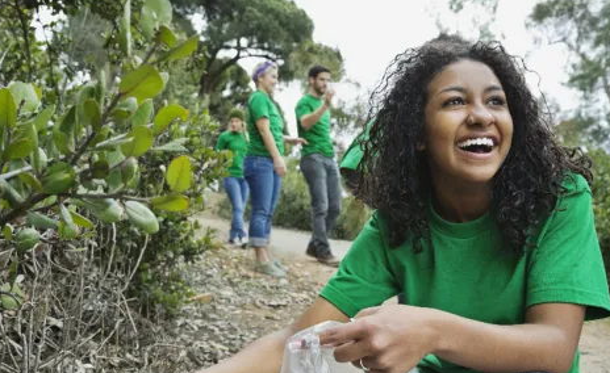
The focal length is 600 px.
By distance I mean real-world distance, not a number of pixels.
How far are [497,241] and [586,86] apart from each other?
22.8 meters

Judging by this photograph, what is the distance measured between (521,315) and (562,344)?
19 centimetres

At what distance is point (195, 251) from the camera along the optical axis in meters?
2.95

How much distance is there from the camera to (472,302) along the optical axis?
152 centimetres

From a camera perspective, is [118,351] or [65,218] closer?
[65,218]

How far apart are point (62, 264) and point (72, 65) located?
1235mm

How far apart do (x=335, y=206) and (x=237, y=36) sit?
1463cm

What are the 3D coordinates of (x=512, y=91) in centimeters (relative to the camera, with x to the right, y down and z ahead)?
(57, -26, 168)

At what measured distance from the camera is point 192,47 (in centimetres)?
74

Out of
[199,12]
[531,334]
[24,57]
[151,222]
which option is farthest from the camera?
[199,12]

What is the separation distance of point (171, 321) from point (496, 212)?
1839mm

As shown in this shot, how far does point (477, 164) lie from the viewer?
4.95ft

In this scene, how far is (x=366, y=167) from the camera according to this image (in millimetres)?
1935

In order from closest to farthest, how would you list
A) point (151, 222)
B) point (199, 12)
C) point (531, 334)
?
point (151, 222) → point (531, 334) → point (199, 12)

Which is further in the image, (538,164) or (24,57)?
(24,57)

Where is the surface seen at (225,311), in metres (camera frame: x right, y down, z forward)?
(-0.47, 0.74, 3.51)

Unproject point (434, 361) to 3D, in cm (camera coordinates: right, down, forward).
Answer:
(35, 48, 163)

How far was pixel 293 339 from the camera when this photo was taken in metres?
1.36

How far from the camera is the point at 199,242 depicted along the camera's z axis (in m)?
2.99

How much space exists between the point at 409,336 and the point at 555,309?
1.31 ft

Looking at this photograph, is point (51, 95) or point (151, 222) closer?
point (151, 222)

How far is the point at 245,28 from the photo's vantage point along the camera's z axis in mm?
19082

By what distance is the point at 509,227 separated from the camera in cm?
148
